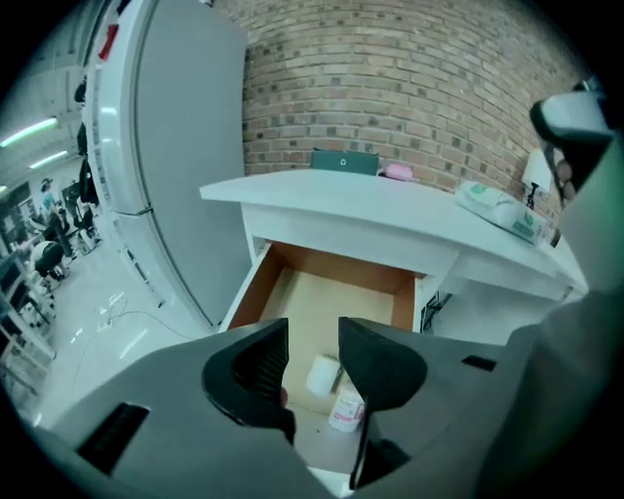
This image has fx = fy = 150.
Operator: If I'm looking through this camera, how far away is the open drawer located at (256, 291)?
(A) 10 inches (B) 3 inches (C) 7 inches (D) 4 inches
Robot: A
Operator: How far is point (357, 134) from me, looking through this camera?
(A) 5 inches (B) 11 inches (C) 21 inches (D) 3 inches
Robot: C
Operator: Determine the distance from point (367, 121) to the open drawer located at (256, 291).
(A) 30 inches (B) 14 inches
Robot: A
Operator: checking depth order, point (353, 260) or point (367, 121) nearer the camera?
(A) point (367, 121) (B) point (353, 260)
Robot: B
